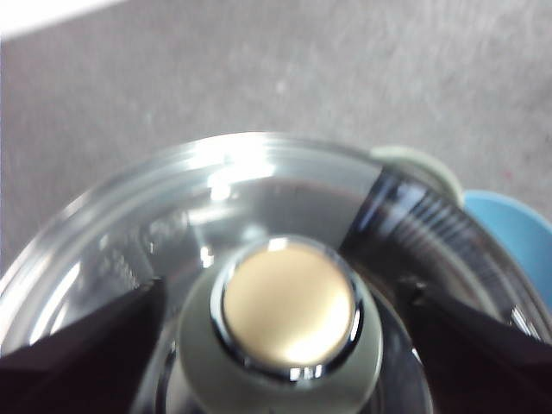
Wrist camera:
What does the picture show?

A close view of a shiny, see-through lid with a round, light-topped knob, above a greyish surface.

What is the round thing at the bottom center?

The knob of a lid.

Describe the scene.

A shiny, dark glass-like lid with a round knob fills the lower part of the view, with blurry dark shapes on either side of the knob. Behind it is a plain greyish surface. A pale rounded edge and something blue show past the lid on the right.

